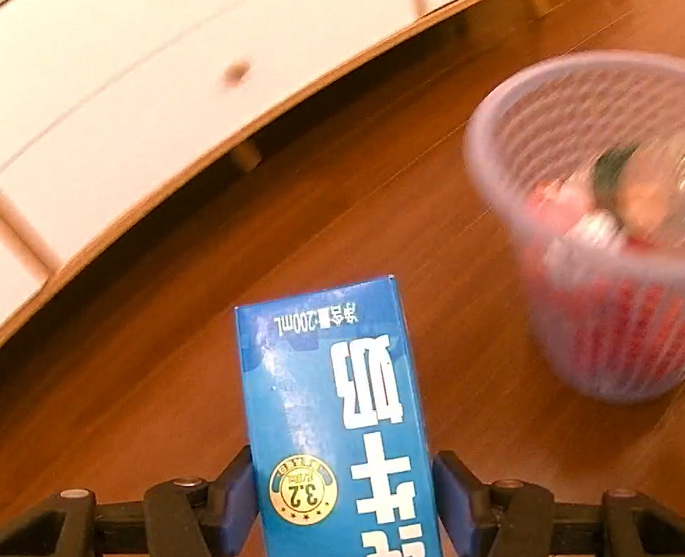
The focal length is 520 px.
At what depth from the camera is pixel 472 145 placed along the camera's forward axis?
0.324m

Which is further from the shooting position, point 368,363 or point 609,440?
point 609,440

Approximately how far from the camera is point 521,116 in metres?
0.364

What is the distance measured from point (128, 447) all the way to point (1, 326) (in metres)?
0.222

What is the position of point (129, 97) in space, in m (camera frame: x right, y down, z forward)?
(-0.239, -0.209, 0.527)

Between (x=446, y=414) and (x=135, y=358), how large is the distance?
1.251 feet

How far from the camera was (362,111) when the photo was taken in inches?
32.63

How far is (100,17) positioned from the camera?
46.3 centimetres

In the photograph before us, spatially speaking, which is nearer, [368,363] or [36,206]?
[368,363]

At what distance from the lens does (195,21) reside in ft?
1.748

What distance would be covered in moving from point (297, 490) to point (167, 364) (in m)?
0.486

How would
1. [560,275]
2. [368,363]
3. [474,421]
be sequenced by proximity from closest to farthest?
1. [368,363]
2. [560,275]
3. [474,421]

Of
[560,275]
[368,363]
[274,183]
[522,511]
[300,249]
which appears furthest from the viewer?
[274,183]

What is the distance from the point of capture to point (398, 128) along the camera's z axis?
0.762 m

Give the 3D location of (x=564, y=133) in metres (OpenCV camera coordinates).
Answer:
(0.178, -0.122, 0.383)

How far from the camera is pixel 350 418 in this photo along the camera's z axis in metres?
0.129

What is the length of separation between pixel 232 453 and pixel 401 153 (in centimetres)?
46.3

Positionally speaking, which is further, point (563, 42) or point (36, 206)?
point (563, 42)

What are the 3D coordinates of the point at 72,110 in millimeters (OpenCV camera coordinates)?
(-293, -190, 490)

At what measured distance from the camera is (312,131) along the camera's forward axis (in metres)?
0.828

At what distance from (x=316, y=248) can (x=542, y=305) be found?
32.5cm

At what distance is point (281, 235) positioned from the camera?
2.184ft

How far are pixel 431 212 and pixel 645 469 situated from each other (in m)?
0.378
